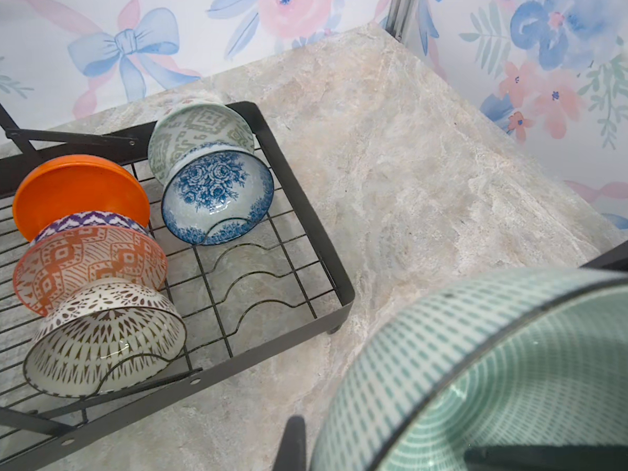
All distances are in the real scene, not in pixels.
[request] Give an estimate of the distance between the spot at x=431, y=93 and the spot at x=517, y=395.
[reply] 0.578 m
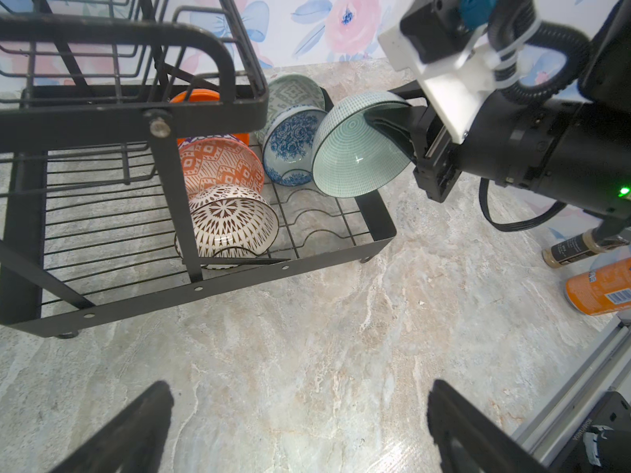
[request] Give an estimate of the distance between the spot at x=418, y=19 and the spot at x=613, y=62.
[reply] 0.099 m
